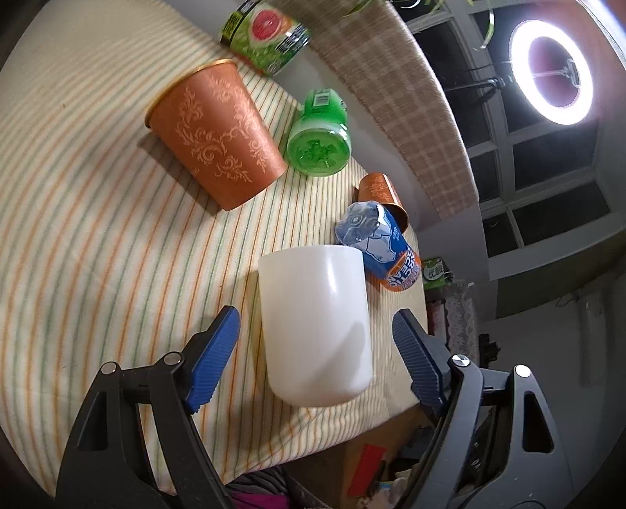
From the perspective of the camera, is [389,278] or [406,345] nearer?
[406,345]

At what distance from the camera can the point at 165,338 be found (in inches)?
4.34

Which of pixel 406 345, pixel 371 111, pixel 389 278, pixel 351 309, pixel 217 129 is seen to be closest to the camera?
pixel 406 345

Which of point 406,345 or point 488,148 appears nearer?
point 406,345

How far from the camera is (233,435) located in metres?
0.117

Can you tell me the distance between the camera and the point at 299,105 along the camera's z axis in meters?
0.294

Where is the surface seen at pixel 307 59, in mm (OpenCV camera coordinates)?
(-9, -270, 269)

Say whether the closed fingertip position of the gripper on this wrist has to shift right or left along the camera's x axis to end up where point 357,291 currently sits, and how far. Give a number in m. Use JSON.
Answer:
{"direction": "right", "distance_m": 0.026}

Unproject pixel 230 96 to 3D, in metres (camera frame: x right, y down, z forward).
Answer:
(-0.047, -0.084, 0.109)

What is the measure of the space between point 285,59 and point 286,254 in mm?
234

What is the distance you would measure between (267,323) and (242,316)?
29 mm

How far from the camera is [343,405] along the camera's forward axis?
8.19 inches

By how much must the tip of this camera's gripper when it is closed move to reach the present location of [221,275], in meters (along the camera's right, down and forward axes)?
(-0.061, -0.016, 0.021)

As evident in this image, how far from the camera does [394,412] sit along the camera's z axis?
286 millimetres

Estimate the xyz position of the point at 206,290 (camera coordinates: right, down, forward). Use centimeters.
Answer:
(-6.8, 2.7, 14.1)

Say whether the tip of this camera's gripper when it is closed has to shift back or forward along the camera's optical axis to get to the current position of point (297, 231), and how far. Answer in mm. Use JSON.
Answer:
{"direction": "forward", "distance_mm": 95}

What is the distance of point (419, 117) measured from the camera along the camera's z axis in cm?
34.1

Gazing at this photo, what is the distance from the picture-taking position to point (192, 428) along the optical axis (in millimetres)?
46

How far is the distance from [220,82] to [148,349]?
0.152m

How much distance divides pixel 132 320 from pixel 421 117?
0.455 meters

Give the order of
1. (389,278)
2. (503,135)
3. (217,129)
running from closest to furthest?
(217,129)
(389,278)
(503,135)

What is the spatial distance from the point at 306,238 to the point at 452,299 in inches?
44.01

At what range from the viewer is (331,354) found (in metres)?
0.122

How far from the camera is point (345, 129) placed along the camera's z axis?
0.730ft

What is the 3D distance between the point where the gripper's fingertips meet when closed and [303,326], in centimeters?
1.1

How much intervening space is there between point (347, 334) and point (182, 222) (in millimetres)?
122

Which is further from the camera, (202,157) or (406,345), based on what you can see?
(202,157)
